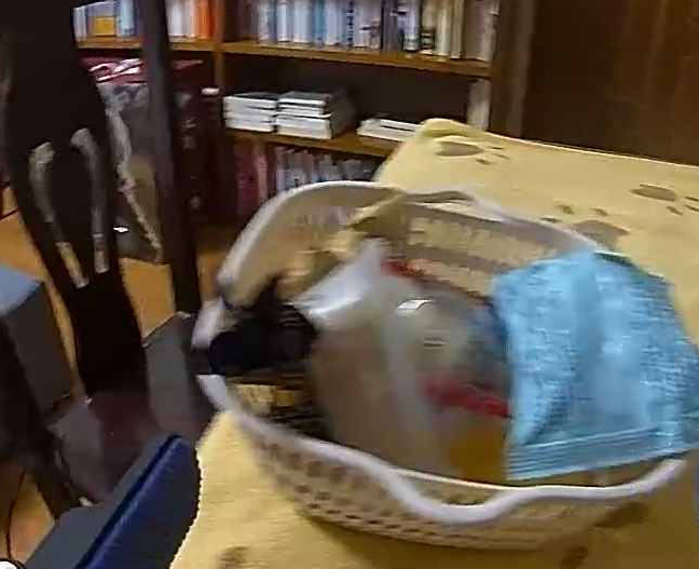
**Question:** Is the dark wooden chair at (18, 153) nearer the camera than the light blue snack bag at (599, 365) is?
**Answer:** no

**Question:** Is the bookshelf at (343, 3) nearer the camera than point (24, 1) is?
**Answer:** no

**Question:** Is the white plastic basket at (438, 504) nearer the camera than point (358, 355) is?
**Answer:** yes

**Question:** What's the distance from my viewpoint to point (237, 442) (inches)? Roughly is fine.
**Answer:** 10 inches

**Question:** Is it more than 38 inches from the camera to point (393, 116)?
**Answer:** yes

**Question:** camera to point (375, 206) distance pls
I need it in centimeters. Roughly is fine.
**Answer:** 28 centimeters

